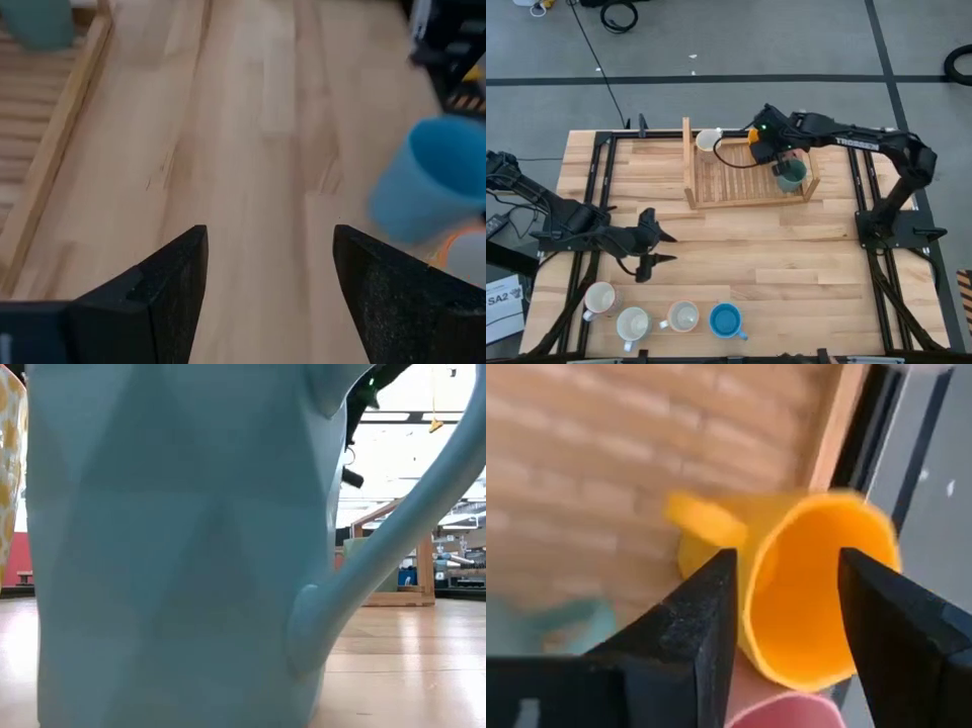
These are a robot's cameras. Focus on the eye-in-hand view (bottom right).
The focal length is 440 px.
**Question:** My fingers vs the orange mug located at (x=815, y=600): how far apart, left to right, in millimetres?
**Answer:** Right by 25 mm.

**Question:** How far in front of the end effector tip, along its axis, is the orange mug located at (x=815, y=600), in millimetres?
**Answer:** 109 mm.

